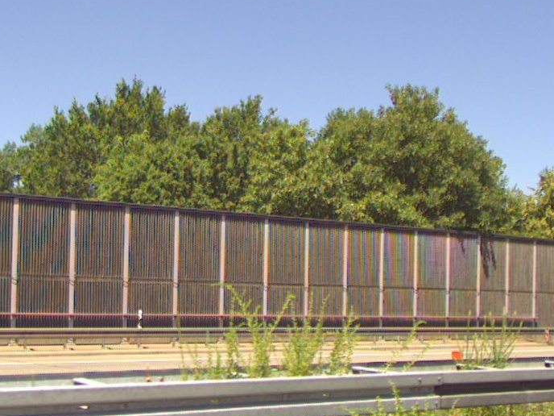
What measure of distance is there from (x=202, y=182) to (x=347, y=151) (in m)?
7.98

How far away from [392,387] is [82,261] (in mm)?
20830

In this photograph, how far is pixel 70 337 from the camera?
994 inches

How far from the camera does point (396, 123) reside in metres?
38.2

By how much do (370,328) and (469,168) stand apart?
10995 mm

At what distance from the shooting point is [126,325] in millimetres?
25125

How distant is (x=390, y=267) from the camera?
34.6 metres

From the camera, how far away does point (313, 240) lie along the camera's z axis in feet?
105

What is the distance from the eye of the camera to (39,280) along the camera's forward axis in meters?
24.7

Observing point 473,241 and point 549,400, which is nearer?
point 549,400

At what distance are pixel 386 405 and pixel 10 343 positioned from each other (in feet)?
63.8

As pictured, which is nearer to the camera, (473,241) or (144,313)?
(144,313)

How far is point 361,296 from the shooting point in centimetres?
3356

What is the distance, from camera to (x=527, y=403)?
8.21 m

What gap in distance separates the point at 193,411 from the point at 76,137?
6225cm

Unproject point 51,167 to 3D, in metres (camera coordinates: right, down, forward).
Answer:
(-18.87, -3.36, 64.92)

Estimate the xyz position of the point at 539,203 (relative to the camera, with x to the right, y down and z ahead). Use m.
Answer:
(15.60, -0.09, 51.48)

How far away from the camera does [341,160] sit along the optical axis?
39.4 meters

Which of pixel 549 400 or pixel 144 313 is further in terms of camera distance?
pixel 144 313

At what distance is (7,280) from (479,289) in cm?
2247

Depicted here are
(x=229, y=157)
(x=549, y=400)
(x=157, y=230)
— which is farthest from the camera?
(x=229, y=157)

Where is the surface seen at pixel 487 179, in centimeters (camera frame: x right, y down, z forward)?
(977, -118, 4000)

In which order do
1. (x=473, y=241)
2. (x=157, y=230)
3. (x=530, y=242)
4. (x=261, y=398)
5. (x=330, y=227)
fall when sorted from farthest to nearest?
(x=530, y=242) > (x=473, y=241) > (x=330, y=227) > (x=157, y=230) > (x=261, y=398)
